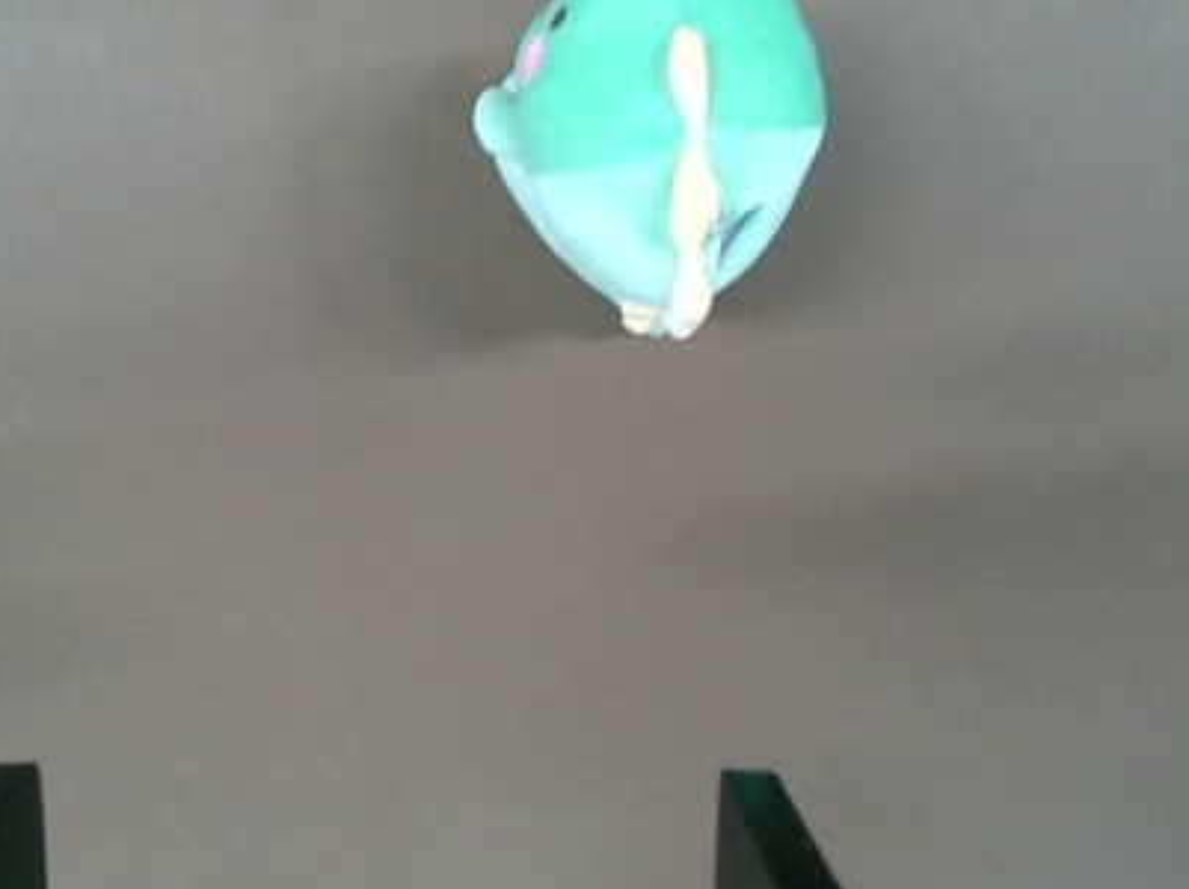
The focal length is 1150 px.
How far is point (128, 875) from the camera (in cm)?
62.3
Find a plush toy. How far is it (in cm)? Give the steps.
Pixel: (662, 125)
Endpoints: (537, 15), (784, 220)
Apparent span = √((784 − 537)² + (220 − 15)²) = 321 px
True span ≈ 10.7 cm
Distance from the camera = focal length × true span ÷ apparent span = 1150 × 10.7 ÷ 321 = 38.3 cm
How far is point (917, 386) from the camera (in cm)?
54.8
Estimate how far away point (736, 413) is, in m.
0.555
